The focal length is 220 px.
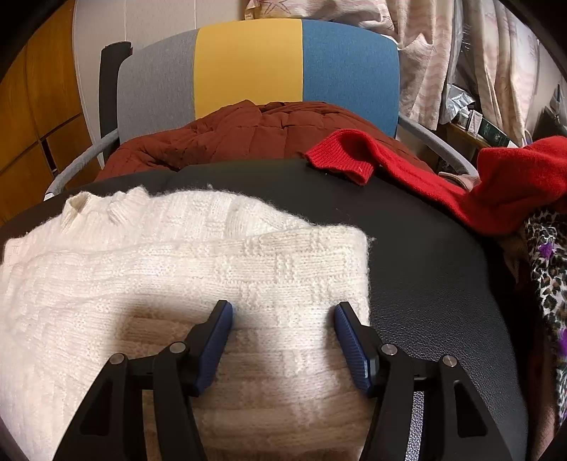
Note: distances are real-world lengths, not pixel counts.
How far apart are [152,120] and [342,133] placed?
760mm

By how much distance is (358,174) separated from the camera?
0.23 m

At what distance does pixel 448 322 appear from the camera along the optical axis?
122mm

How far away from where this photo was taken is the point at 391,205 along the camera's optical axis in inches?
8.30

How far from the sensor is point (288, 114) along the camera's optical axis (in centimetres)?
39.6

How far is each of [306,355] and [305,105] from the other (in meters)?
0.54

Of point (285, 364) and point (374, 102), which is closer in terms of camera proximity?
point (285, 364)

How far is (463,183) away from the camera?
25.4cm

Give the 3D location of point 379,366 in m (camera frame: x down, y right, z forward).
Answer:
(0.046, 0.037, 0.068)

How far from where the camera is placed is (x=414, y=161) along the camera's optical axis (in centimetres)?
32.9

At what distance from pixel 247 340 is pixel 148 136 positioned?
2.084 feet

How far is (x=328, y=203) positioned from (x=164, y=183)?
205 millimetres

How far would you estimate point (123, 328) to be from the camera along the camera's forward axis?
10.4cm

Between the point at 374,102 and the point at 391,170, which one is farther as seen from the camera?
the point at 374,102

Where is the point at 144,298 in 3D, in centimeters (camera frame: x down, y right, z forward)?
(3.3, -8.9, 11.7)

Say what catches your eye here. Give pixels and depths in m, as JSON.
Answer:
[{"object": "grey-yellow-blue chair", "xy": [248, 64], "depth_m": 0.528}, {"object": "folded cream knit sweater", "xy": [177, 284], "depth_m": 0.125}]

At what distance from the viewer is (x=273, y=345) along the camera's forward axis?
0.10 metres

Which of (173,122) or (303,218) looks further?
(173,122)
